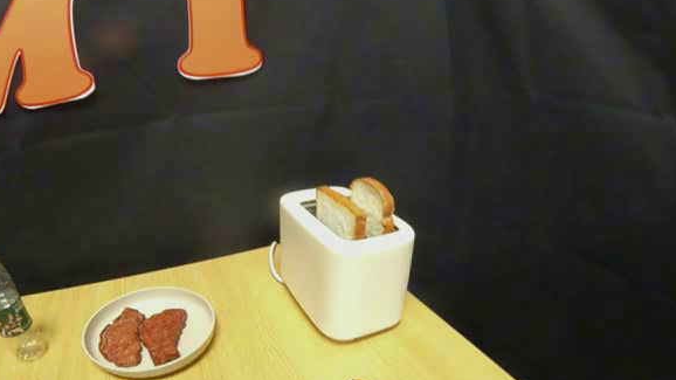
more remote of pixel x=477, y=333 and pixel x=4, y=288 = pixel x=477, y=333
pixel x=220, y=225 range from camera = 29 in
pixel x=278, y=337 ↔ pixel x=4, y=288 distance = 15 in
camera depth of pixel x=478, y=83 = 32 in
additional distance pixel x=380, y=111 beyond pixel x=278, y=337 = 14 in
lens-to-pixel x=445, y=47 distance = 34 in
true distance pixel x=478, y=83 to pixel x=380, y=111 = 10 in
